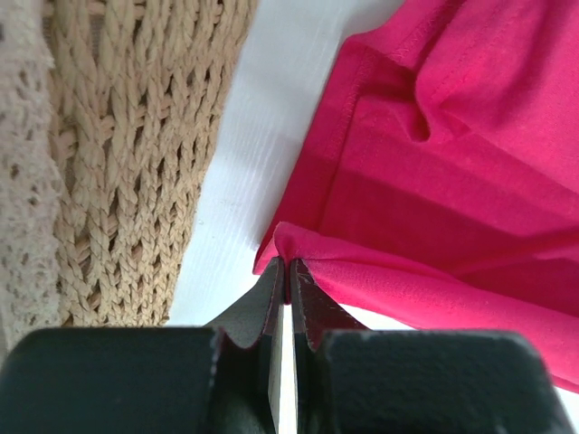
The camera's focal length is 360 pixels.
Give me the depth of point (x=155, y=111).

11.4cm

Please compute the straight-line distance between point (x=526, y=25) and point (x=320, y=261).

14.0cm

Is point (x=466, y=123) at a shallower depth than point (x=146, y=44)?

No

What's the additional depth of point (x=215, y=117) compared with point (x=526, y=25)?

4.5cm

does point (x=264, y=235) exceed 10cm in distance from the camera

Yes

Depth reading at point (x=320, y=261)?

18.8cm

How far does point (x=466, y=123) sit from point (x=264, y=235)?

14.0cm

